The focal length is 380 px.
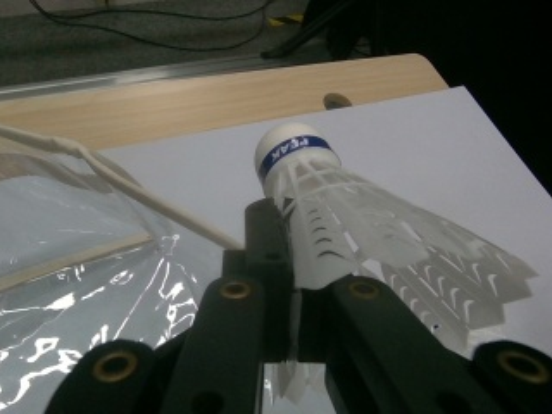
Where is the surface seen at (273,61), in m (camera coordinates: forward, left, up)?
(1.488, 0.013, 0.578)

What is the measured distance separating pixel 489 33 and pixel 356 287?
1.210 m

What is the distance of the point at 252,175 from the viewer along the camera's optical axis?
43.4 cm

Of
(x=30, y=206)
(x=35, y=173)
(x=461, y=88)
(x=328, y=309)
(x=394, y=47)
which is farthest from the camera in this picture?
(x=394, y=47)

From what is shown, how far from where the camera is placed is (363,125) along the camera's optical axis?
21.04 inches

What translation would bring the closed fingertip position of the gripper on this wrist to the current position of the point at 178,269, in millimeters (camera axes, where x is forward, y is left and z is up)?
(241, 94, -53)

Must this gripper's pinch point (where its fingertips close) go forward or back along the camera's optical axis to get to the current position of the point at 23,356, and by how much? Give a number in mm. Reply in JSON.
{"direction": "forward", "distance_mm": 170}

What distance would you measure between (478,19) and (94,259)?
1178 mm

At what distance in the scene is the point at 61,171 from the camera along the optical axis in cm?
21.7

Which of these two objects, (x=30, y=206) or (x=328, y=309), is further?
(x=30, y=206)

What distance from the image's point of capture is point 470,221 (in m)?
0.519

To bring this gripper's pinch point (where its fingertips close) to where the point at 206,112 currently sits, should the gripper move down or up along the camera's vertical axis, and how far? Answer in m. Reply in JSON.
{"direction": "up", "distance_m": 0.129}

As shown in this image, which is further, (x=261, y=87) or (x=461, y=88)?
(x=461, y=88)

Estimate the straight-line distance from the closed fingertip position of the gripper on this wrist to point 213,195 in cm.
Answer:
29.9

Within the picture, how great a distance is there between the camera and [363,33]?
58.91 inches

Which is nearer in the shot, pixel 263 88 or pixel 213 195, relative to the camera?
pixel 213 195

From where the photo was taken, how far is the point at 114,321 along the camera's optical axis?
1.037 feet

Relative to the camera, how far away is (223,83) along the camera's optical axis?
1.672 feet

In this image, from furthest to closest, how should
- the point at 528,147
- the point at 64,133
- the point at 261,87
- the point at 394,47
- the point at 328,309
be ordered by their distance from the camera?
the point at 394,47 > the point at 528,147 > the point at 261,87 > the point at 64,133 > the point at 328,309

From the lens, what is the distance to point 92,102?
42.6 centimetres

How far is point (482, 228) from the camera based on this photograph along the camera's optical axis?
0.520 m

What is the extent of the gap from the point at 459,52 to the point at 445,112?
2.216 ft

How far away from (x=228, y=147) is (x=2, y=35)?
1.189 metres

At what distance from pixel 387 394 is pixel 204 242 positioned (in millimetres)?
337

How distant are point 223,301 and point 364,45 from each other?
1.733 m

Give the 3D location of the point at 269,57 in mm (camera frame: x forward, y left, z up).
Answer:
(1496, 27, 595)

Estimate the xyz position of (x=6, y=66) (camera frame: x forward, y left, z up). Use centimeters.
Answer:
(109.5, 84.7, 44.2)
